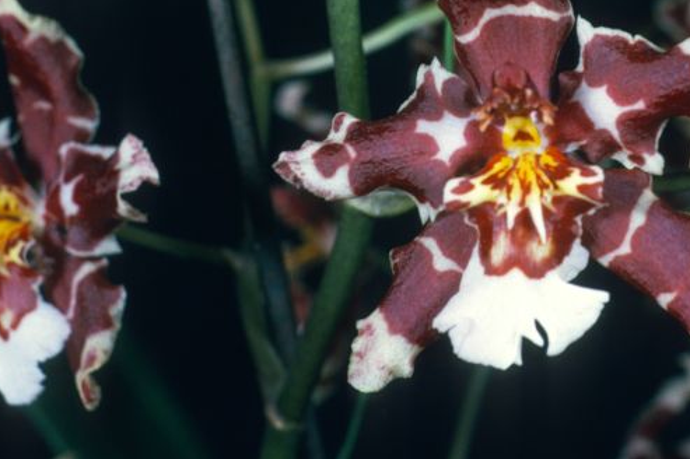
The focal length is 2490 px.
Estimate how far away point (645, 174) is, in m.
0.286
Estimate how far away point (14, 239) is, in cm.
30.7
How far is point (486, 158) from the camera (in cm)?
28.8
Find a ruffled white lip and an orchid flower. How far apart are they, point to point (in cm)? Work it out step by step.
Ruffled white lip: at (518, 312), depth ≈ 28.0 cm
Orchid flower: at (525, 164), depth ≈ 28.7 cm
Difference across the image ≈ 1.6 cm
Depth difference = 28.7 − 28.0 = 0.7 cm
Total distance = √(difference across the image² + depth difference²) = √(1.6² + 0.7²) = 1.7 cm
